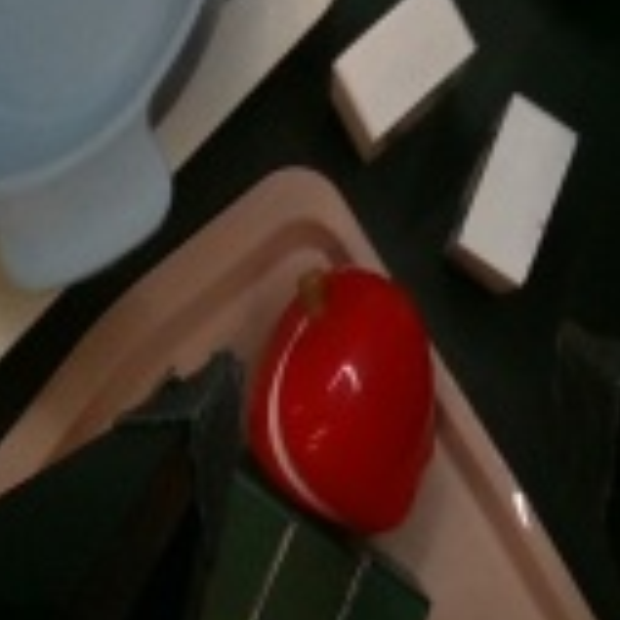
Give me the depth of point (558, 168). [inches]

roughly 8.2 inches

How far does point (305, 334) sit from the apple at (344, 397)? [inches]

roughly 0.7 inches

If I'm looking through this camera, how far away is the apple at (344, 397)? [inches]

roughly 7.9 inches

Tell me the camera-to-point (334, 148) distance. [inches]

roughly 9.7 inches

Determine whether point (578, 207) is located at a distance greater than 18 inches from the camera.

no

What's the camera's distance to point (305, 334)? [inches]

roughly 8.1 inches

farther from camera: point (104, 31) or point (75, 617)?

point (104, 31)

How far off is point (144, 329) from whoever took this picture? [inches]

roughly 9.7 inches

